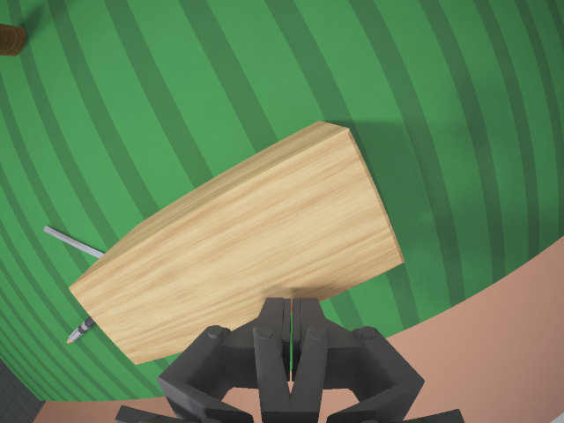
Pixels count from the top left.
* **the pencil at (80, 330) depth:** 0.230 m.
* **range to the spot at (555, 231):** 0.195 m.
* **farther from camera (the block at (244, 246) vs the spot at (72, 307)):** The spot at (72, 307).
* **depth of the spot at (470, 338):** 1.115 m.
